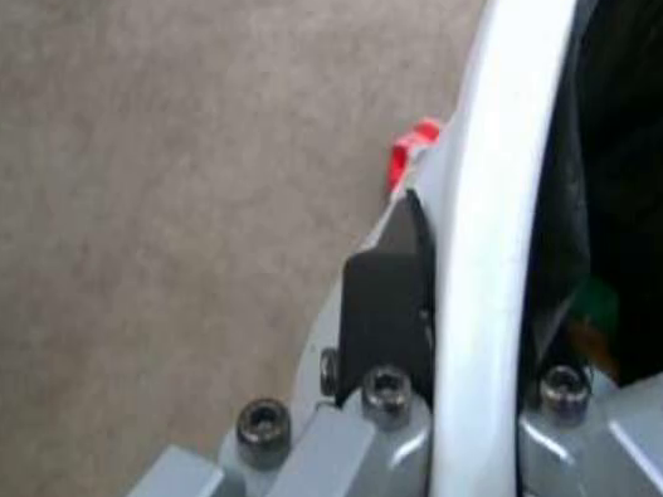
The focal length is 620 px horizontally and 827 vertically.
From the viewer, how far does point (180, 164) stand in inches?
20.90

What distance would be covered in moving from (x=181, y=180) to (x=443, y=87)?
10.91 inches

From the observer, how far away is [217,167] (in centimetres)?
53.6

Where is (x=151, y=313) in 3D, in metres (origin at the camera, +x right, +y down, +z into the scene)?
(-0.133, 0.036, 0.472)

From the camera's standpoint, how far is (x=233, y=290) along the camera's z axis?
19.39 inches

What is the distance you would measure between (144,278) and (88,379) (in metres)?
0.069

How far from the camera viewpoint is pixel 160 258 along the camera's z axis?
0.491 meters

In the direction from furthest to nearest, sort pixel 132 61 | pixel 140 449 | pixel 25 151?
pixel 132 61 > pixel 25 151 > pixel 140 449

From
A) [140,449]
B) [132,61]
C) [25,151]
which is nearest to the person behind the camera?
[140,449]

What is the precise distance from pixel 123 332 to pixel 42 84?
0.623 ft

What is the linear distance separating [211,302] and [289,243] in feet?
0.248

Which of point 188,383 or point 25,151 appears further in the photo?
point 25,151

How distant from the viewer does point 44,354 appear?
1.458ft

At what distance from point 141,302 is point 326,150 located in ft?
0.634

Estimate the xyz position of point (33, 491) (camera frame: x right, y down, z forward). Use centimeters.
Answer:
(-19.0, 11.6, 40.9)

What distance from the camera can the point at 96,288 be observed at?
47.2 centimetres

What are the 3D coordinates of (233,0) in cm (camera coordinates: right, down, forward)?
(-9.6, -18.5, 62.0)

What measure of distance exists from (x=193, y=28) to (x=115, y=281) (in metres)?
0.214

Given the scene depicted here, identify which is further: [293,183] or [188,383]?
[293,183]

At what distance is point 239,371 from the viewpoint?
0.467m

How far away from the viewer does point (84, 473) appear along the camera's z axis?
1.373 feet

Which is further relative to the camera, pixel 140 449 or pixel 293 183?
pixel 293 183

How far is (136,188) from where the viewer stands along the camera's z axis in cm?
51.2
